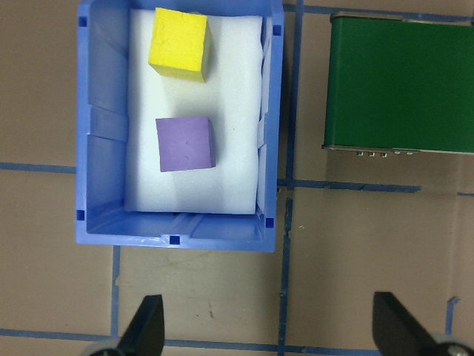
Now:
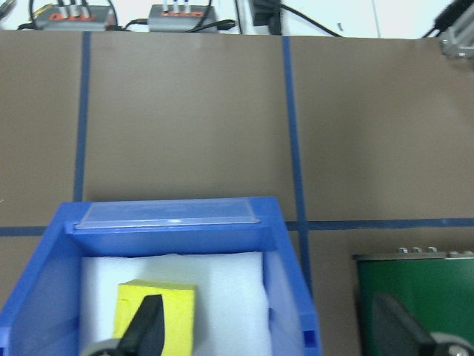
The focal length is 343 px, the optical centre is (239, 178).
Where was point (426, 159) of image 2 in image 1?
out of view
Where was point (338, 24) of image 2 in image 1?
out of view
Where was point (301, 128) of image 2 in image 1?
out of view
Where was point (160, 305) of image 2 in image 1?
on the gripper
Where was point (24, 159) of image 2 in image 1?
out of view
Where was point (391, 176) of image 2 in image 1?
out of view
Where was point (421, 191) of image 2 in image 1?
out of view
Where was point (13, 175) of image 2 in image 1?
out of view
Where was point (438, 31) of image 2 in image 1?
out of view
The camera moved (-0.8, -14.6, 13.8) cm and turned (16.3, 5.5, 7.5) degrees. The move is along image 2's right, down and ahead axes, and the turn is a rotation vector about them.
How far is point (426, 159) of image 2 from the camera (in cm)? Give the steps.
Same point in image 1: out of view, so can't triangulate
Estimated depth ~ 40.7 cm
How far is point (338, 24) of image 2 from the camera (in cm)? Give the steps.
Same point in image 1: out of view, so can't triangulate
Estimated depth ~ 50.0 cm
